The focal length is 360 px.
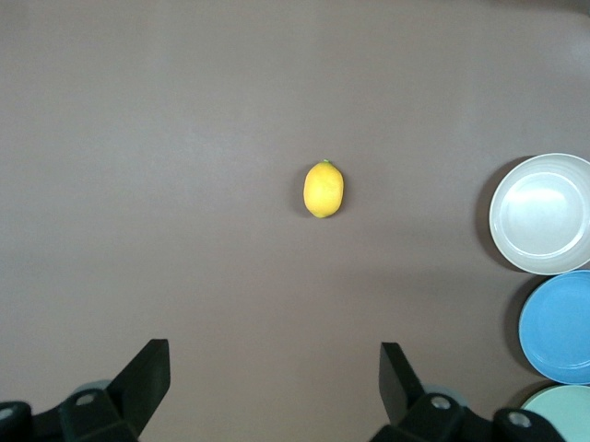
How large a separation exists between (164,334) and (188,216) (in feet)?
0.72

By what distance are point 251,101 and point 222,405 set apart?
54.6cm

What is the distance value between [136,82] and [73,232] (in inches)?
11.30

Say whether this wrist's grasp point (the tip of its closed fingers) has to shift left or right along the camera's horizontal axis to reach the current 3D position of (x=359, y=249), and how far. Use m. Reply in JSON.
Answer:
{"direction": "right", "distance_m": 0.116}

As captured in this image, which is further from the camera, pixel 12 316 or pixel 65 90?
pixel 12 316

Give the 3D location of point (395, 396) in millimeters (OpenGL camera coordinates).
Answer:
(34, -60, -125)

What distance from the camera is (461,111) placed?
589 mm

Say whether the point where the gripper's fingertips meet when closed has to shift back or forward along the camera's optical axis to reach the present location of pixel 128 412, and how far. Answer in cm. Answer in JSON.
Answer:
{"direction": "back", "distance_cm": 4.9}

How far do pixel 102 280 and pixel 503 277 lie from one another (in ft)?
2.32

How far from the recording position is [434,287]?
0.62 metres

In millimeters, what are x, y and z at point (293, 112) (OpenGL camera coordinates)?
(-7, 188, -599)

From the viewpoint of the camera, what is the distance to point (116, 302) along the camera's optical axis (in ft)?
2.10

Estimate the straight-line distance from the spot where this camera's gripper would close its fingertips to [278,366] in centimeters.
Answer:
51.7

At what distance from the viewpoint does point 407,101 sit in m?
0.59

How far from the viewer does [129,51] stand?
59.8cm

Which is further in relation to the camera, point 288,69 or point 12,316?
point 12,316

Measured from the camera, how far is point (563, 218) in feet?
1.94

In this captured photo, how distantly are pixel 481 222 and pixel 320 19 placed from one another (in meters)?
0.43

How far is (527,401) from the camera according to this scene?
24.39 inches

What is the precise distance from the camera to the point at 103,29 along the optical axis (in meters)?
0.60

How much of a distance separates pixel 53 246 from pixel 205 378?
36.3 cm

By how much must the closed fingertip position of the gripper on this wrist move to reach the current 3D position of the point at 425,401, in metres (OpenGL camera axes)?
(0.049, 0.009, 0.057)

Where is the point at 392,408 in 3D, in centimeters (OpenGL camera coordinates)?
(3.5, -6.7, -13.0)

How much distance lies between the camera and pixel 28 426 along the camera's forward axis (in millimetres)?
97
